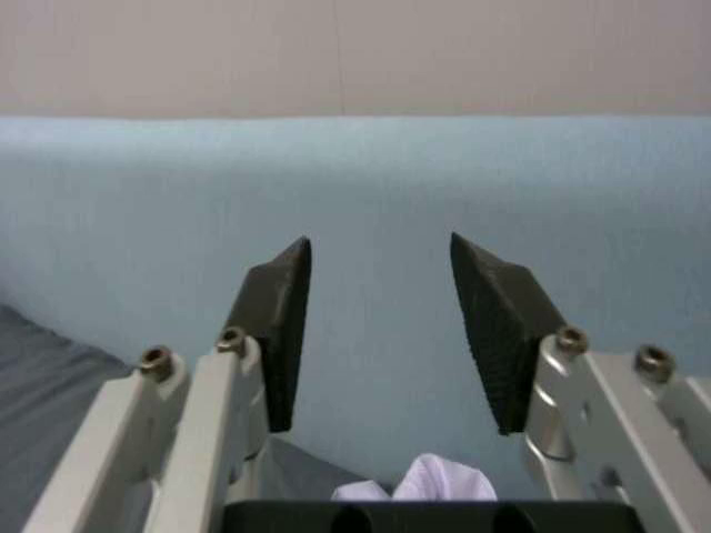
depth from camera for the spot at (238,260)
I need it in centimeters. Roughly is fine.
Close to 51 cm.
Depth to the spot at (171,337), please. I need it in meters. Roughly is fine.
It's 0.64 m away.
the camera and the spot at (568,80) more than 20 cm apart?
Yes
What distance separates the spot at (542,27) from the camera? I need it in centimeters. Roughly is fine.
Estimated at 40 cm.
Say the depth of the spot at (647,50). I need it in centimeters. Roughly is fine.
Estimated at 37 cm.
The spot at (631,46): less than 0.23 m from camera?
No
